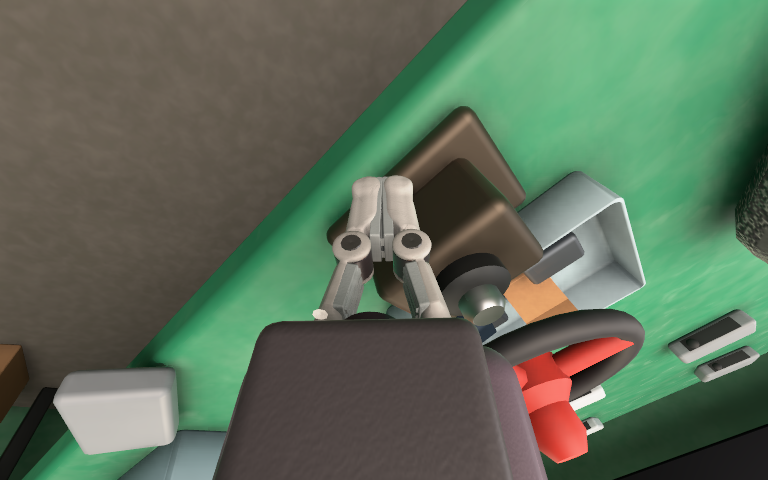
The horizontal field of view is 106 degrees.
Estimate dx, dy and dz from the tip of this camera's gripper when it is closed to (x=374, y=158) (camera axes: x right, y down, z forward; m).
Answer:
(-0.006, -0.040, 0.071)

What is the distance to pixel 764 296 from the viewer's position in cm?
59.8

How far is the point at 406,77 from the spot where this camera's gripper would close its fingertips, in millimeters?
119

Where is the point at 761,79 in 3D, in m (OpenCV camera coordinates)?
(0.290, -0.123, 0.222)

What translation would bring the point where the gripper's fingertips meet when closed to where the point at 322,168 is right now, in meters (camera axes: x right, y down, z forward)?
(-0.046, -0.040, 0.097)

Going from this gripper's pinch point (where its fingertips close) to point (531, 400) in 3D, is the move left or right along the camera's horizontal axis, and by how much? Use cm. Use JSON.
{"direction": "right", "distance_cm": 5.9}

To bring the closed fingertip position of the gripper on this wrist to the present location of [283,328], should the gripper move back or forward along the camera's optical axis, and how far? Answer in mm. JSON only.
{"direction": "back", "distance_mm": 79}

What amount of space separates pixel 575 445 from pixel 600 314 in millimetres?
50

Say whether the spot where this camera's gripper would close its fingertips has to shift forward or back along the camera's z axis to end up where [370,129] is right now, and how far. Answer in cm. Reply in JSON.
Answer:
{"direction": "forward", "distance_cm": 7.2}

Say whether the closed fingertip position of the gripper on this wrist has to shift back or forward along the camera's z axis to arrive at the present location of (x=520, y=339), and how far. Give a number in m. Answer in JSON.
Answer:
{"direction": "back", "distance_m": 0.025}

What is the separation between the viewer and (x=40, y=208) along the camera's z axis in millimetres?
889

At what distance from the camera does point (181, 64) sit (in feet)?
2.44

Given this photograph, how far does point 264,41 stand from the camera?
29.65 inches

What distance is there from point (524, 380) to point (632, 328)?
0.04 meters

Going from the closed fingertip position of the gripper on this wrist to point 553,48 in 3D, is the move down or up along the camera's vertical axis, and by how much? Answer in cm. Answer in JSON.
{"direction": "up", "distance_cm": 9.9}

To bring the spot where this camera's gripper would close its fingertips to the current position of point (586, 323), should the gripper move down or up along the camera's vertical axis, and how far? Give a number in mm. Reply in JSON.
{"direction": "down", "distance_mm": 41}

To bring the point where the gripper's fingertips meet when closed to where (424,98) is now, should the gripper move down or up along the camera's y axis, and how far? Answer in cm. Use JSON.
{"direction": "up", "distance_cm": 7.2}

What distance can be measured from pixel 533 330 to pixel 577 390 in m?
0.09

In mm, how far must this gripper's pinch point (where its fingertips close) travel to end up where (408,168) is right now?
72

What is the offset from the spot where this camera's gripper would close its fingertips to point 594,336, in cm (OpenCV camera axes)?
(7.0, 4.6, -2.3)
